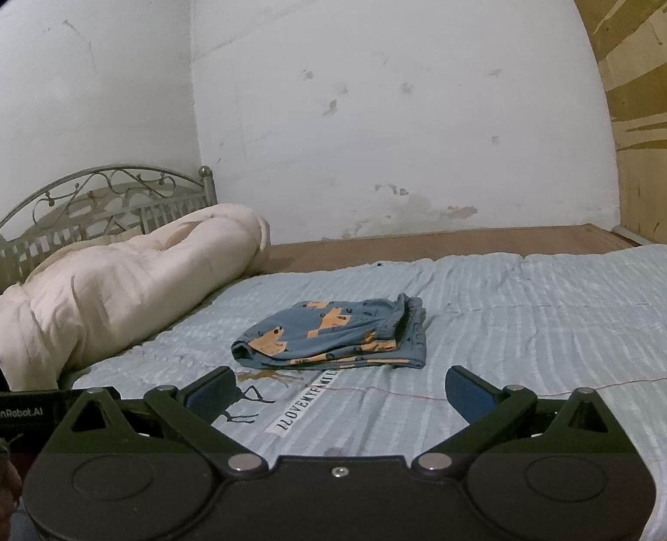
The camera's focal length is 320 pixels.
Measured from the camera, the spot at (x=505, y=71) is 1.1 m away.
From the viewpoint of this photo, the spot at (x=217, y=29) is 1.7 m away.
From the lens, the spot at (x=454, y=239) is about 1.2 m away.
Seen from the camera, the spot at (x=294, y=17) lies at a depth of 1.5 m.
